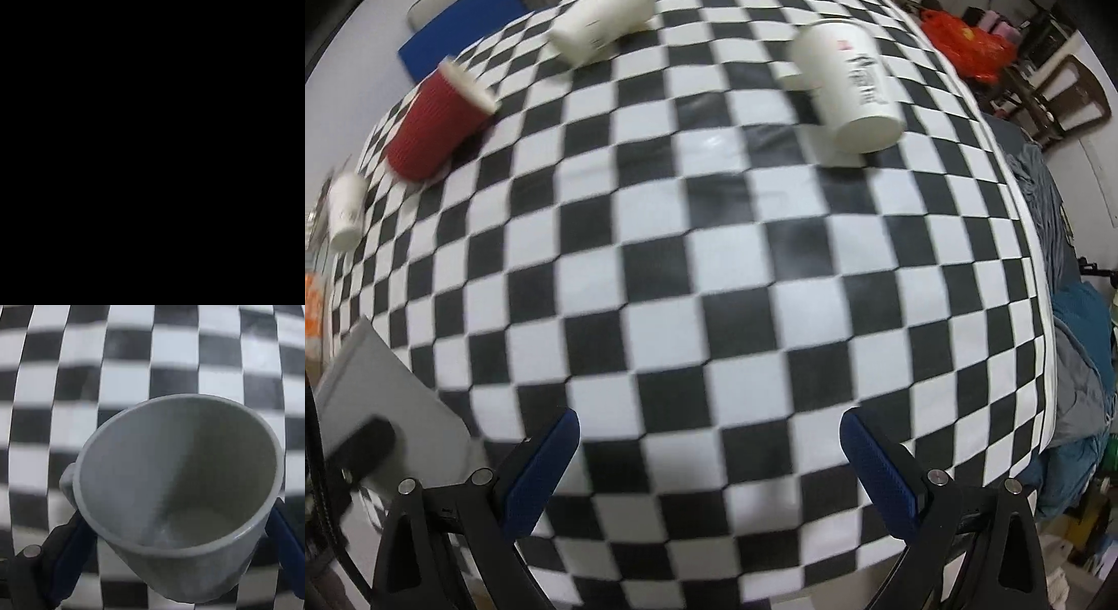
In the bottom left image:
Checking: how far is the checkered table at (139, 350) from my camera right now? Measure in cm. Answer: 21.4
i need the depth for the spot at pixel (57, 353)
Measure in cm. Answer: 21.2
Distance of the spot at pixel (238, 352) from camera < 10 centimetres? Yes or no? Answer: No
How far does the camera sit from the spot at pixel (259, 603)? Measure in cm. Answer: 21.4
Distance of the spot at pixel (14, 331) from the lens? Measure in cm. Answer: 21.0
Please report the distance between the lens and the spot at pixel (279, 308). Measure in cm. Answer: 21.7
Compute the depth of the spot at pixel (58, 490) in camera coordinates. Measure in cm. Answer: 21.1
